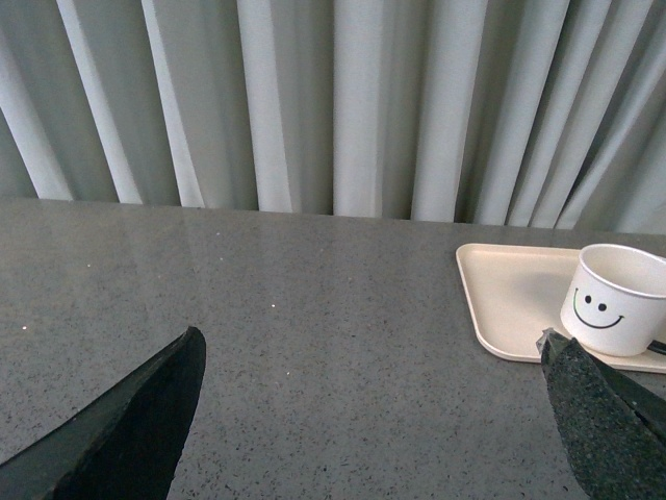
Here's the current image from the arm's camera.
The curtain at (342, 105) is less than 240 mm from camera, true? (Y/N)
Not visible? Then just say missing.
N

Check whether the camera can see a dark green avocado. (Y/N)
N

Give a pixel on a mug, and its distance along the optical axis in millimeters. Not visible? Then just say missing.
(616, 303), 387 mm

